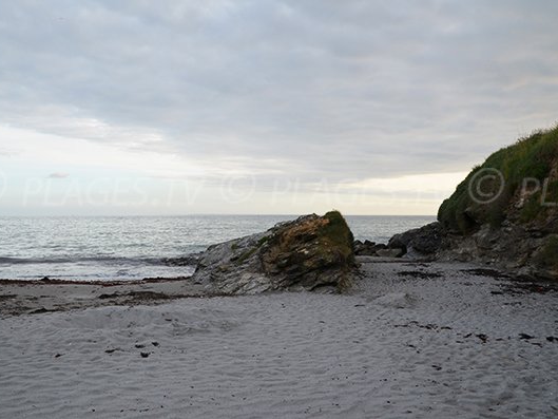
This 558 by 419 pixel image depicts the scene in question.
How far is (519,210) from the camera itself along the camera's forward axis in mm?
19540

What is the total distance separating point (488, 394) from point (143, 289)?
49.2 feet

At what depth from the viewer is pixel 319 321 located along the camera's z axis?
1067 cm

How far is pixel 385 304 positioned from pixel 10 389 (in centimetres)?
1008

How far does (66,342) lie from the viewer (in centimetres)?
842

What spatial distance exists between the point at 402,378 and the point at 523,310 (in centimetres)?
743

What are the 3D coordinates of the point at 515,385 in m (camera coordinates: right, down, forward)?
(3.92, 2.93, 6.71)

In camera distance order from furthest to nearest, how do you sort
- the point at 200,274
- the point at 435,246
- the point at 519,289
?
the point at 435,246, the point at 200,274, the point at 519,289

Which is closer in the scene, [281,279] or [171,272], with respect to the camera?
[281,279]

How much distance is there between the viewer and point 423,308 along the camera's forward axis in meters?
12.5

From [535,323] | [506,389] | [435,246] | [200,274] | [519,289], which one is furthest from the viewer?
[435,246]

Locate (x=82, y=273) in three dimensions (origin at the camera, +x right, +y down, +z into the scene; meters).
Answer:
(-13.59, 4.46, 27.11)

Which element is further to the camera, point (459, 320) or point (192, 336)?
point (459, 320)

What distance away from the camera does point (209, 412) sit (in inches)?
220

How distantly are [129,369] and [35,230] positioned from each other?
3186 inches

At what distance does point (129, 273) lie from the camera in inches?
1092

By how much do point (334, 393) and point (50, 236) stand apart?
63101 millimetres

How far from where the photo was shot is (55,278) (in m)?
24.8

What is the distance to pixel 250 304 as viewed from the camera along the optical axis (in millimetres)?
13009

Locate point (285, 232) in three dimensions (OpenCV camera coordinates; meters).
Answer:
(0.27, 1.04, 17.66)

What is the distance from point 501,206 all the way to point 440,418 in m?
18.6

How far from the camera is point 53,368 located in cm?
697

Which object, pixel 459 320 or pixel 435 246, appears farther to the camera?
pixel 435 246
